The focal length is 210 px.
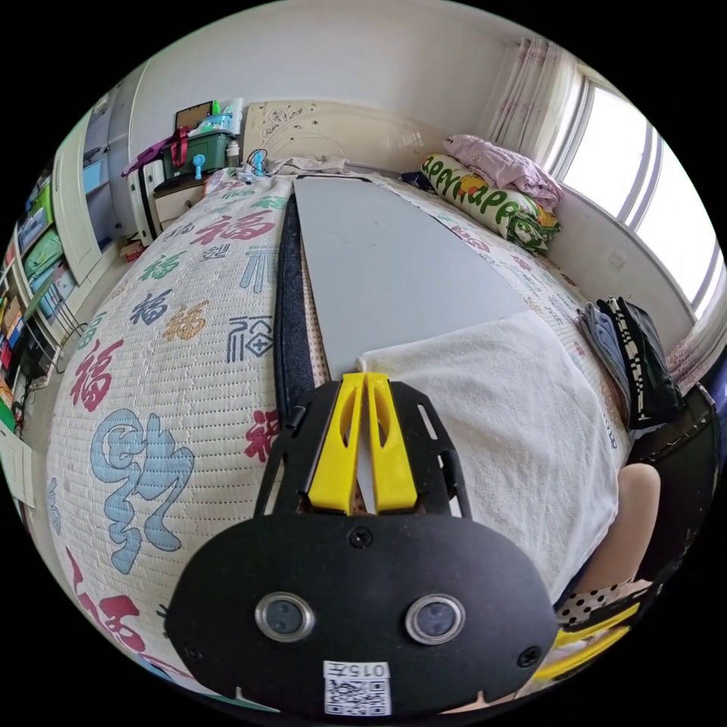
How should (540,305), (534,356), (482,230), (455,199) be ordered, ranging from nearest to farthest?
(534,356) < (540,305) < (482,230) < (455,199)

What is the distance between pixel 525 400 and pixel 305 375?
242 mm

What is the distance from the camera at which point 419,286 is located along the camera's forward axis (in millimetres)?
363

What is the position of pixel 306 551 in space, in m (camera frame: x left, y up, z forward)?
(0.015, -0.047, 0.042)

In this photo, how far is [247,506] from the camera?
15.7cm

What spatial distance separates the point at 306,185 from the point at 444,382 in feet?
3.784

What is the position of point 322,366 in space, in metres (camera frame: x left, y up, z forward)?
(0.049, 0.006, 0.240)

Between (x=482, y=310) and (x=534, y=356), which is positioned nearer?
(x=534, y=356)

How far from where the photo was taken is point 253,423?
201 millimetres

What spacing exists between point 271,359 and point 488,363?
0.807 feet

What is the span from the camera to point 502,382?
193mm

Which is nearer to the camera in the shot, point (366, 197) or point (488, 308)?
point (488, 308)

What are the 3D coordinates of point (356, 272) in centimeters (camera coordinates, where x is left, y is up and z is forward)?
(1.6, 17.4, 35.2)

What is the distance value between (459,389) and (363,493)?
130mm

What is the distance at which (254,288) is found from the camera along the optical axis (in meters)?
0.306

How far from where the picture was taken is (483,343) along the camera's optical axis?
211mm

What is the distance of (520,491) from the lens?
0.160 m

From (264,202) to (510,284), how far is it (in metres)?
0.890

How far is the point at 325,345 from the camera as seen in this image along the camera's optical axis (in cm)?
25.0

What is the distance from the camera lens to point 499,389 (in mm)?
189

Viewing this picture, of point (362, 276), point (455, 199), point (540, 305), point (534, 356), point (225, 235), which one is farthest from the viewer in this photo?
point (455, 199)

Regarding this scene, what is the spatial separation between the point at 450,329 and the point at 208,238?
0.624 metres

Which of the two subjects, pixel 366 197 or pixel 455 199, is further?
pixel 455 199
